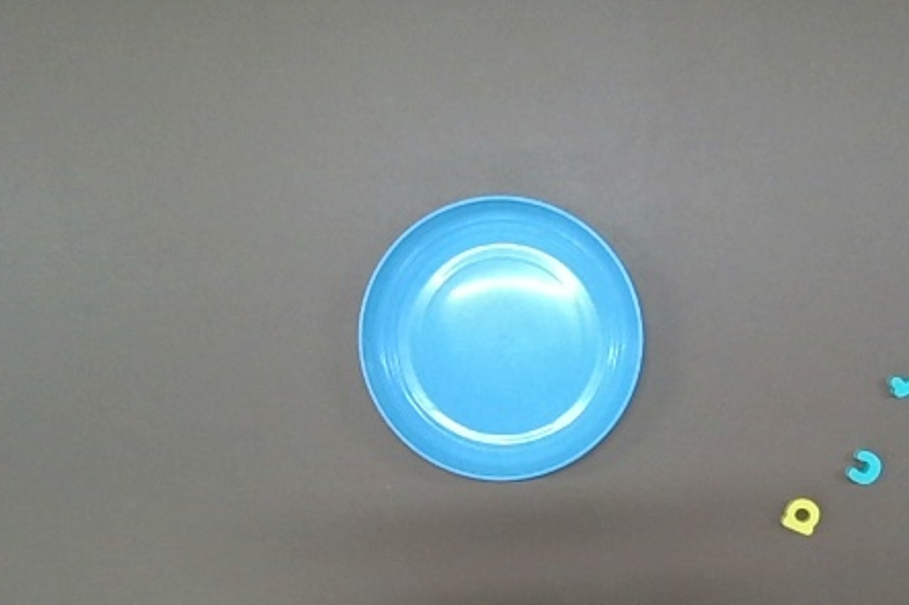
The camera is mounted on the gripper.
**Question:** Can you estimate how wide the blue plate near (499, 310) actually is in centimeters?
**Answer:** ~19.6 centimetres

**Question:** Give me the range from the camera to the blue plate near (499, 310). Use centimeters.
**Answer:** ~56.9 centimetres

